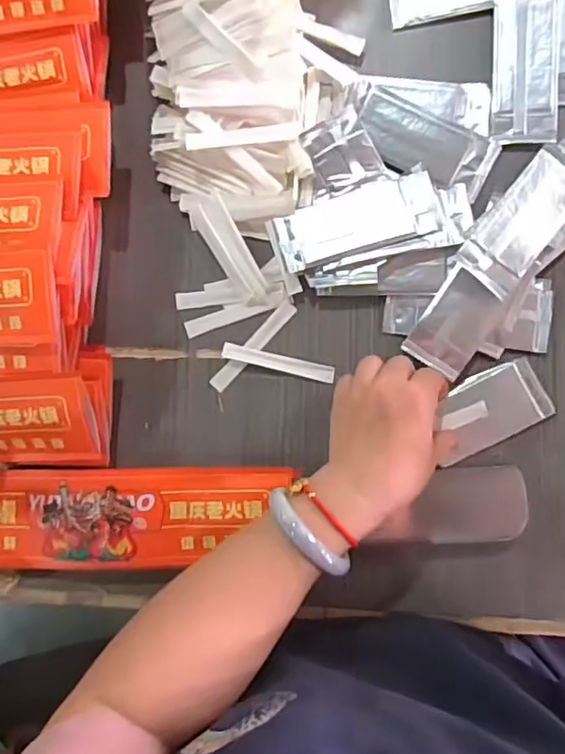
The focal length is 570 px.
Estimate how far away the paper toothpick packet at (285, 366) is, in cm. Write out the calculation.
Edge pixels: (221, 350), (334, 376)
Actual size ~ 9.3 cm
Size in pixels = sqrt((334 - 221)**2 + (376 - 350)**2) = 116 px
Distance = focal length * actual size / size in pixels = 570 * 9.3 / 116 = 45.7 cm
